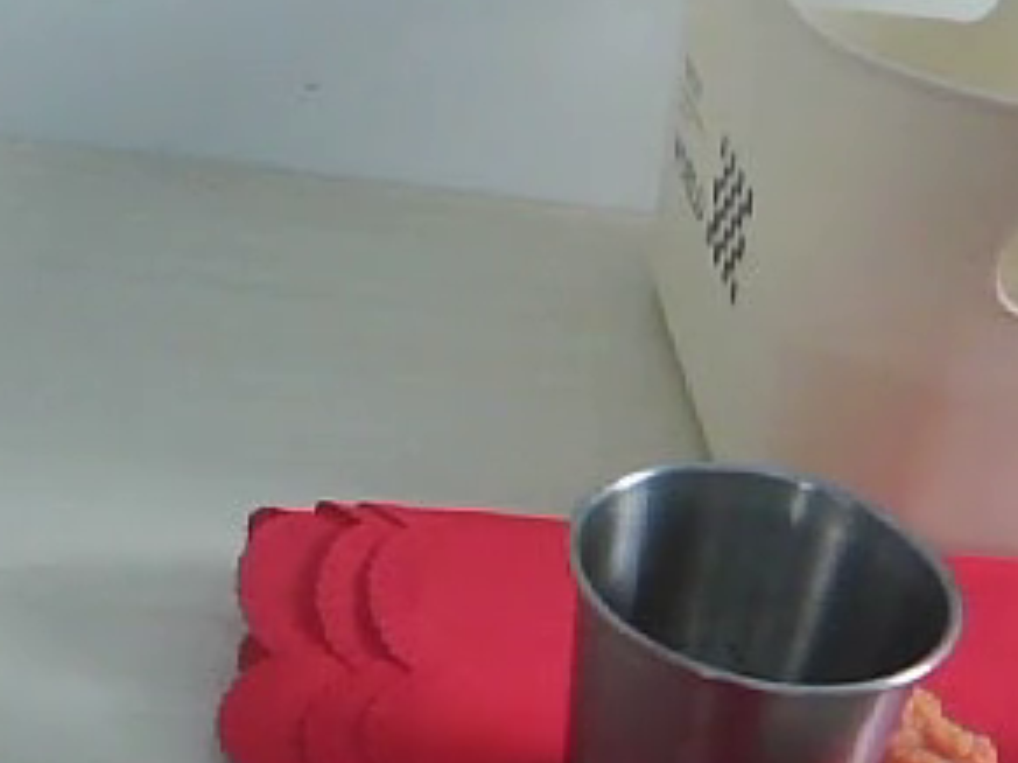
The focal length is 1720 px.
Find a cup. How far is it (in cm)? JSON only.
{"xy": [760, 624], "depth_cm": 35.8}
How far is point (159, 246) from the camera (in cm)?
59.2
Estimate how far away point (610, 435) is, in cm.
53.0
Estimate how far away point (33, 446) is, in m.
0.48
